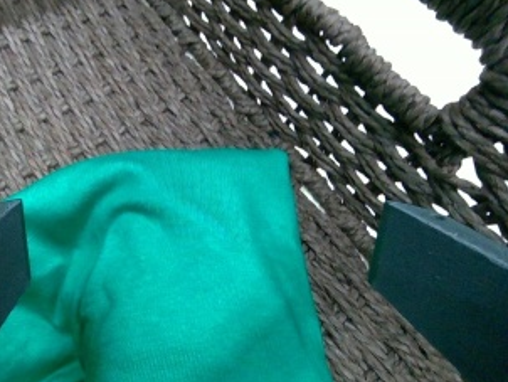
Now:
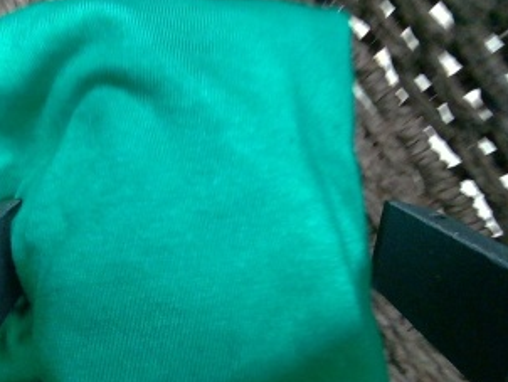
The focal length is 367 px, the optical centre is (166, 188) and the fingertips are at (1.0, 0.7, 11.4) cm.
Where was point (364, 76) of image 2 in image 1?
[310, 185]
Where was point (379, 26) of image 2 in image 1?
[312, 153]
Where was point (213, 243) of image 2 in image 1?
[203, 307]
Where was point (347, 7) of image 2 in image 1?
[290, 140]
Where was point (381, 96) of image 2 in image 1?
[325, 199]
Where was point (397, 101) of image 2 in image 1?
[338, 202]
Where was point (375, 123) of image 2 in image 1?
[324, 219]
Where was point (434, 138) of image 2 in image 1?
[368, 228]
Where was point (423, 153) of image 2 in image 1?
[362, 239]
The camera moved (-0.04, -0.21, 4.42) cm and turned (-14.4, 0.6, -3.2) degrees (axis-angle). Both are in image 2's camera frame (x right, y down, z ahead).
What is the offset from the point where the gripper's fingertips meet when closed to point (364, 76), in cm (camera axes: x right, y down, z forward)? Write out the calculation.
Same point in image 1: (310, 185)
Lens distortion: small
Corrected for the turn = (310, 185) rotated by (14.4, -0.6, 3.2) degrees = (313, 99)
Shift in x = 313 - 364 = -51 px
Pixels from centre = 313 - 166 = 147 px
Depth = (focal length · move right - pixels from centre · move ahead) / shift = (367 · (-0.04) - 147 · 4.42) / (-51) = (-14.68 - 649.74) / (-51) = -664.42 / (-51) = 13.0 cm
Right of the camera = (x - centre x) · depth / focal length = (364 - 166) · 13.0 / 367 = 7.0 cm
Down from the camera = (y - centre y) · depth / focal length = (76 - 188) · 13.0 / 367 = -4.0 cm
From the fingertips = (right, down, depth) - fingertips = (7.0, -4.0, 13.0) - (1.0, 0.7, 11.4) = (6.0, -4.7, 1.6) cm
Would closing now pinch that exact spot? no
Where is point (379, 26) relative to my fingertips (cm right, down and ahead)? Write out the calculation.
Same point in image 1: (312, 153)
Lens distortion: small
Corrected for the turn = (312, 153) rotated by (14.4, -0.6, 3.2) degrees = (320, 65)
Shift in x = 320 - 379 = -59 px
Pixels from centre = 320 - 166 = 154 px
Depth = (focal length · move right - pixels from centre · move ahead) / shift = (367 · (-0.04) - 154 · 4.42) / (-59) = (-14.68 - 680.68) / (-59) = -695.36 / (-59) = 11.8 cm
Right of the camera = (x - centre x) · depth / focal length = (379 - 166) · 11.8 / 367 = 6.8 cm
Down from the camera = (y - centre y) · depth / focal length = (26 - 188) · 11.8 / 367 = -5.2 cm
From the fingertips = (right, down, depth) - fingertips = (6.8, -5.2, 11.8) - (1.0, 0.7, 11.4) = (5.8, -5.9, 0.4) cm
Would closing now pinch that exact spot? no
